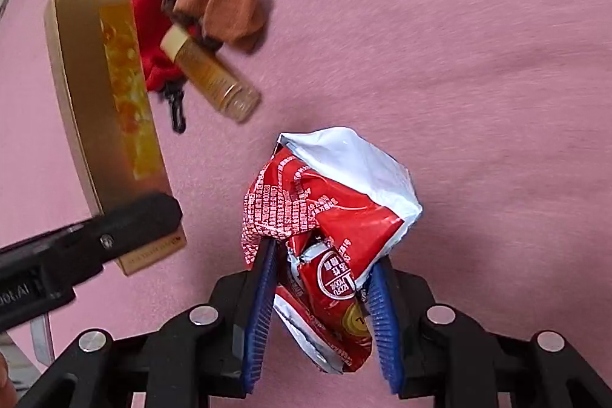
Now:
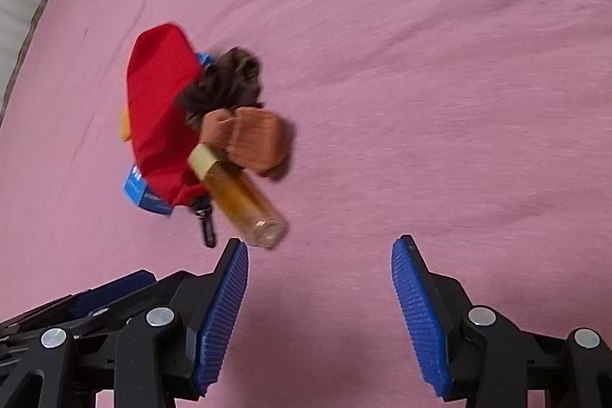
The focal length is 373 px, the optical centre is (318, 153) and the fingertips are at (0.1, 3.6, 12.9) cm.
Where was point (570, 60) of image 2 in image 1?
out of view
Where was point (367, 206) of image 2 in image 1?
[348, 64]
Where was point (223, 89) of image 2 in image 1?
out of view
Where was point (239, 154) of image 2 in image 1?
[213, 21]
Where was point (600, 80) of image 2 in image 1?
out of view
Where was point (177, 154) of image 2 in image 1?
[149, 40]
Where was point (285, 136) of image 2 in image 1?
[263, 7]
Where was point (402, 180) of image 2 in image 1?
[385, 36]
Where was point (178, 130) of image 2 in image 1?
[153, 16]
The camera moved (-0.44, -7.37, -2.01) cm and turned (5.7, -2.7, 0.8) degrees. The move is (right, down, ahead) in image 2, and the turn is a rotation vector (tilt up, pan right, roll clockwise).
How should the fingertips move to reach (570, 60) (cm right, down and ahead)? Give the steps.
In image 1: out of view, so can't triangulate
Depth ≈ 22.0 cm
Right of the camera ≈ 18.3 cm
Down from the camera ≈ -6.8 cm
Offset = (right, down, depth) - fingertips = (18.3, -6.8, 22.0) - (0.1, 3.6, 12.9) = (18.2, -10.4, 9.1) cm
Would the fingertips close on that exact spot? no
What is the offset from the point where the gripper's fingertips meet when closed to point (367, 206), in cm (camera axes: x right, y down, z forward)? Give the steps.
In image 1: (348, 64)
Lens distortion: small
Without the rotation = (348, 64) rotated by (-5.7, 2.7, -0.8) degrees = (364, 102)
Shift in y = 102 - 206 = -104 px
Pixels from centre = 102 - 153 = -51 px
Depth = (focal length · move down - pixels from centre · move ahead) / shift = (373 · (-7.37) - (-51) · (-2.01)) / (-104) = (-2749.01 - 102.51) / (-104) = -2851.52 / (-104) = 27.4 cm
Right of the camera = (x - centre x) · depth / focal length = (367 - 318) · 27.4 / 373 = 3.6 cm
Down from the camera = (y - centre y) · depth / focal length = (206 - 153) · 27.4 / 373 = 3.9 cm
Offset = (right, down, depth) - fingertips = (3.6, 3.9, 27.4) - (0.1, 3.6, 12.9) = (3.5, 0.3, 14.5) cm
Would the fingertips close on that exact spot? no
